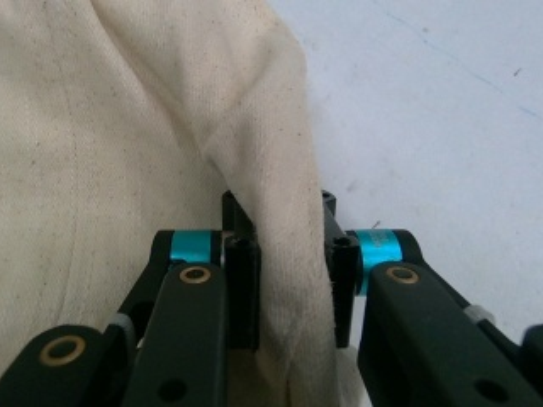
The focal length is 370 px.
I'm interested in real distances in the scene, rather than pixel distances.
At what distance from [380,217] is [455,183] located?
0.030 metres

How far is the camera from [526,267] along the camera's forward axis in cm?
12.5

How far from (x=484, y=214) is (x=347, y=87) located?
65 mm

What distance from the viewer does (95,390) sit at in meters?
0.051

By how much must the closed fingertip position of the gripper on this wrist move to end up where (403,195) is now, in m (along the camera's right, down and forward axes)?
(0.046, -0.009, 0.017)

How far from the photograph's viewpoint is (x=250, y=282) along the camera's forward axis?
80 millimetres

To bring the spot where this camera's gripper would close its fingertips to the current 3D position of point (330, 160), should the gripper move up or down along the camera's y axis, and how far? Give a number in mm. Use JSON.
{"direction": "up", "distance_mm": 21}

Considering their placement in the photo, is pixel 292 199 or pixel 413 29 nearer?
pixel 292 199

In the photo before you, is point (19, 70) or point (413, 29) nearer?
point (19, 70)

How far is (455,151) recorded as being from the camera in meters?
0.137

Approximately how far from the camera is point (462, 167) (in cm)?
13.5

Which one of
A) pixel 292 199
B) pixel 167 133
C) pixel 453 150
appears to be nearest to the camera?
pixel 292 199

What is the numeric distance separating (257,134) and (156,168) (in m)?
0.038

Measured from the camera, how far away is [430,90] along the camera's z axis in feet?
0.479

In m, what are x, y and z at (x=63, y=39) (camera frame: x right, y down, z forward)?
(-0.071, -0.056, 0.119)

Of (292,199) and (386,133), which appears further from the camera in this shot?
(386,133)

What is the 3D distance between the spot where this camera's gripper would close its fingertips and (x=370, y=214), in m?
0.037

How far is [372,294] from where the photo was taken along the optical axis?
74 millimetres

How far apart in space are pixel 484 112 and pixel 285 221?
0.105m

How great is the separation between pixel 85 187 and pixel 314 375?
82mm

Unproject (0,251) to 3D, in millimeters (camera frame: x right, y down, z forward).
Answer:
(-74, 13, 94)

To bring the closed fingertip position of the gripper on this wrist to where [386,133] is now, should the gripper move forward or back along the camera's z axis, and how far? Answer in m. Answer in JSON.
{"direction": "forward", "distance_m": 0.025}

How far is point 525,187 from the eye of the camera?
135 mm

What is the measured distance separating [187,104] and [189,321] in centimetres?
6.4

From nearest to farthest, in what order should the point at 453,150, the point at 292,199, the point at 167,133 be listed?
the point at 292,199
the point at 167,133
the point at 453,150

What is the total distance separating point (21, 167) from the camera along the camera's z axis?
105 mm

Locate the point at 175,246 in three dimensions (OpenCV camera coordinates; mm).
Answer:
(-22, 10, 84)
